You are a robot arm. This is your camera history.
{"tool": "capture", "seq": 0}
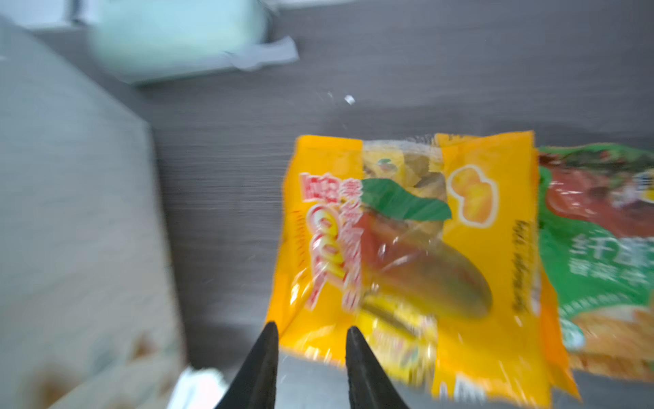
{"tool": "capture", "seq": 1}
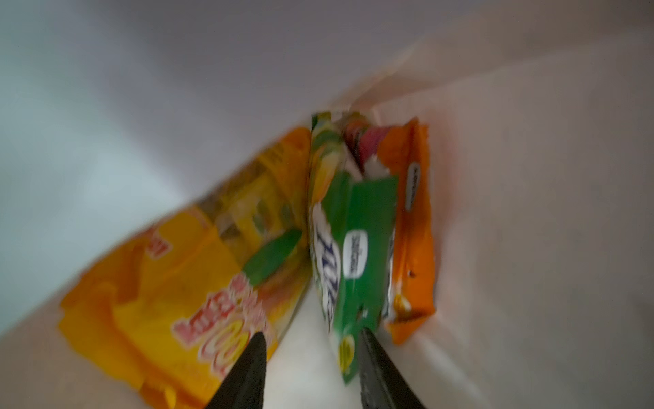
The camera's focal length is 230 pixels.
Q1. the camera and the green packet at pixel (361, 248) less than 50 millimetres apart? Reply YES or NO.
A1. NO

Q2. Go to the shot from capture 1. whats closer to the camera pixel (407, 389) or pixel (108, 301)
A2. Pixel (407, 389)

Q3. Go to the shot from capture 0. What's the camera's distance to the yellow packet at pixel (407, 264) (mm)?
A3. 127 millimetres

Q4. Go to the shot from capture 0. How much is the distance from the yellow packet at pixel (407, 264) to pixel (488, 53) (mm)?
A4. 204 millimetres

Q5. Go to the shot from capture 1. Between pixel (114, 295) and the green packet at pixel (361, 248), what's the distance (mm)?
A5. 122 millimetres

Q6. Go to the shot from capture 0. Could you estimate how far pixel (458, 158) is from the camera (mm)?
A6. 134 millimetres

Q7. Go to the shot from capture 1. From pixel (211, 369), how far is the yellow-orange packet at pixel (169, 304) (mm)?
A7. 50 millimetres

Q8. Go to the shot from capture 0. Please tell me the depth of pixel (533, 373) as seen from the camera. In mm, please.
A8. 111 millimetres

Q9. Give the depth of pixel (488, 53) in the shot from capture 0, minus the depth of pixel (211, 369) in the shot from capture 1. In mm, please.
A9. 67 millimetres

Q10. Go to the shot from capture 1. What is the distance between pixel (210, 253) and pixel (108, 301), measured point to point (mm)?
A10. 47 millimetres

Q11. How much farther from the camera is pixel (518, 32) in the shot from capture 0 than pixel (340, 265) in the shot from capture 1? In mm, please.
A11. 77 millimetres

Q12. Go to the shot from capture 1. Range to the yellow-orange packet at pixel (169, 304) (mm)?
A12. 116 millimetres

